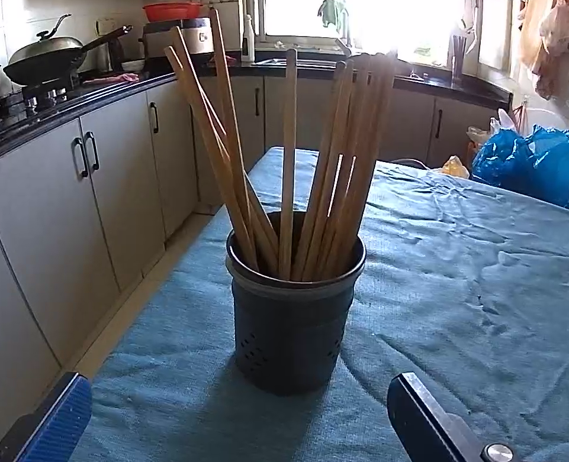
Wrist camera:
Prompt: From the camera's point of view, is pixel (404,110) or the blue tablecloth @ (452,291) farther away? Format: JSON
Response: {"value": "pixel (404,110)"}

